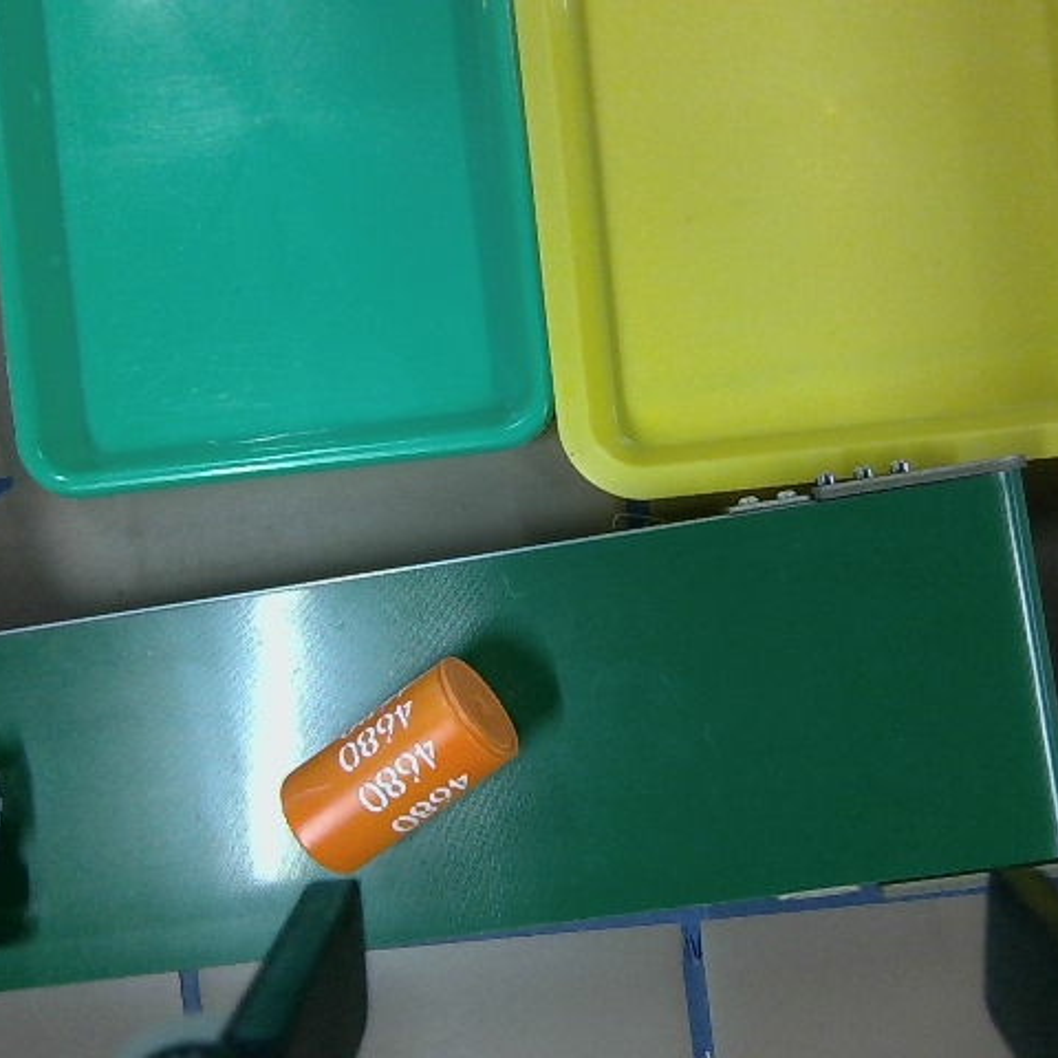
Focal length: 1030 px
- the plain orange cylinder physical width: 5 cm.
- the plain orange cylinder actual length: 9 cm.
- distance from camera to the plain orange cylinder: 38 cm.
